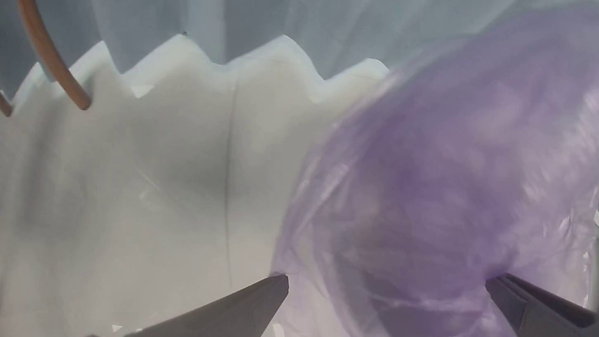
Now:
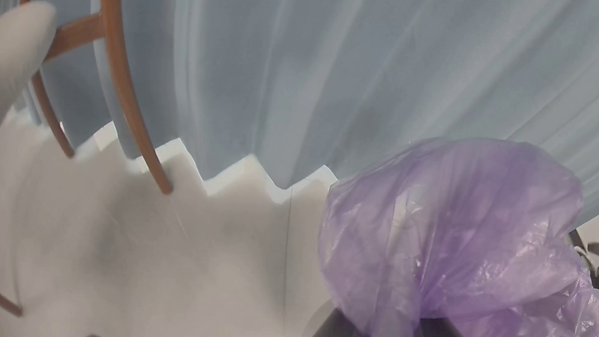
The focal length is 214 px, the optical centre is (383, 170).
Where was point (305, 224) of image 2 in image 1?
[258, 115]
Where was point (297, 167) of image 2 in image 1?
[235, 25]
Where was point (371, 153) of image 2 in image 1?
out of view
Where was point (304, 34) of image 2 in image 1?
out of view
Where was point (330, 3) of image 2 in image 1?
out of view
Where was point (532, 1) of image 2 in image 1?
out of view
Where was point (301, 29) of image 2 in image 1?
out of view
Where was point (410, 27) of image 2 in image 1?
out of view
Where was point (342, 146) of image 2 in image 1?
out of view
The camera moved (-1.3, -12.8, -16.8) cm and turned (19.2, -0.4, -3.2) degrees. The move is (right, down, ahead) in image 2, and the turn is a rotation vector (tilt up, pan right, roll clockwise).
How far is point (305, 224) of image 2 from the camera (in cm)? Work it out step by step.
Match in image 1: (258, 115)
Lens distortion: too large to triangulate
Depth ~ 51.2 cm
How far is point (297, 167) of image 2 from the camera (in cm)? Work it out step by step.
Match in image 1: (235, 25)
Lens distortion: too large to triangulate
Depth ~ 46.5 cm
